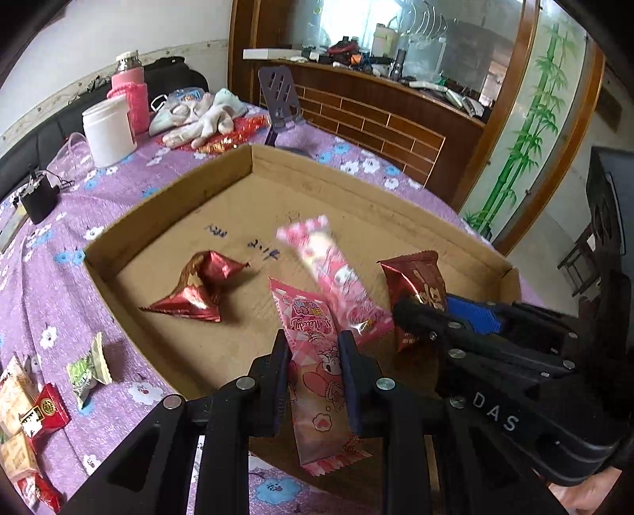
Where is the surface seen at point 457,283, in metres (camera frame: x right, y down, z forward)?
(0.132, 0.010, 0.196)

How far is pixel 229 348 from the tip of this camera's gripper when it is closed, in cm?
5.3

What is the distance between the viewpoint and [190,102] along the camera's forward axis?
12.12 inches

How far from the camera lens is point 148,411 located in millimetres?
105

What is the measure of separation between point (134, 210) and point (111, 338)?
0.329 feet

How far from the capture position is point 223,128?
1.003 feet

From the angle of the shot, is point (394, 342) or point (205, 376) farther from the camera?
point (394, 342)

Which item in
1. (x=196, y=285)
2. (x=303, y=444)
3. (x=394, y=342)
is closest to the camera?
(x=303, y=444)

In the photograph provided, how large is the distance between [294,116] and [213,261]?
0.701ft

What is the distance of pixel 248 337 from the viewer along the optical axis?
0.473ft

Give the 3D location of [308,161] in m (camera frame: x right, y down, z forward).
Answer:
(-0.005, -0.109, 0.220)

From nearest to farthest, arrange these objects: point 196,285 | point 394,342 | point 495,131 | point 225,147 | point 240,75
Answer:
point 196,285
point 394,342
point 225,147
point 495,131
point 240,75

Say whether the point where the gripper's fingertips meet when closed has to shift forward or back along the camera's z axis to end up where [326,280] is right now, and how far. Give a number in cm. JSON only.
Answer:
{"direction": "forward", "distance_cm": 2.3}

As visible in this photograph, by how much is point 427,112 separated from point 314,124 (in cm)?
47.8

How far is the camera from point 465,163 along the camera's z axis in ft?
2.066

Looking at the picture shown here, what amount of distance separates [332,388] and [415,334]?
2.44 inches

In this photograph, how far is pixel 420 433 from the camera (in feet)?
0.172

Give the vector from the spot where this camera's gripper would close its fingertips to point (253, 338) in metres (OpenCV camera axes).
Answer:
(-0.037, 0.006, 0.013)

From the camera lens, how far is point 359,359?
0.307ft

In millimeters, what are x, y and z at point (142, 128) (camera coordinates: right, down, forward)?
(-320, -273, 313)

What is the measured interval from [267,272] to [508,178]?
0.936 m

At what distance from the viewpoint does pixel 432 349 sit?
5.91 inches

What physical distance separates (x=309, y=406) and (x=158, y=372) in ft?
0.232

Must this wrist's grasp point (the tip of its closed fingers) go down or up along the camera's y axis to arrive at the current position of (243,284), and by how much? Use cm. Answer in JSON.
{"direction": "up", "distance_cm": 2.7}

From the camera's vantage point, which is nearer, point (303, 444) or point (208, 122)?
point (303, 444)

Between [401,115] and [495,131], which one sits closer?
[495,131]

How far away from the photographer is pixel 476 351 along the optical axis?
7.9 cm
